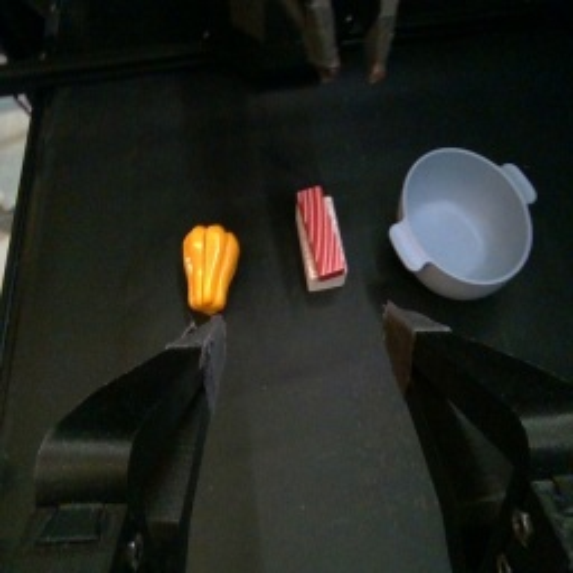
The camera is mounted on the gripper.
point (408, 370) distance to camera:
12.7 centimetres.
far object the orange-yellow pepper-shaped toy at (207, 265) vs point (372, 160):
Point (372, 160).
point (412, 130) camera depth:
42.4 centimetres.
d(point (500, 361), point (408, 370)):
3.6 centimetres.
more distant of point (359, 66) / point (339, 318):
Point (359, 66).
